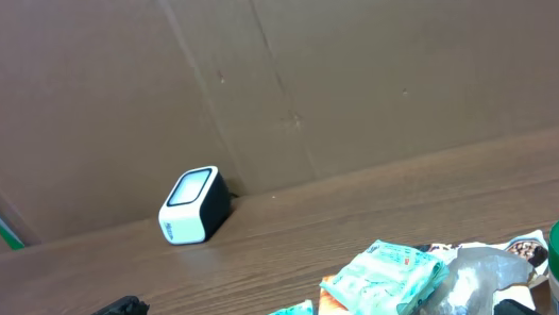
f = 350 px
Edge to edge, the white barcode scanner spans 125 mm.
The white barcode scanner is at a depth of 553 mm.
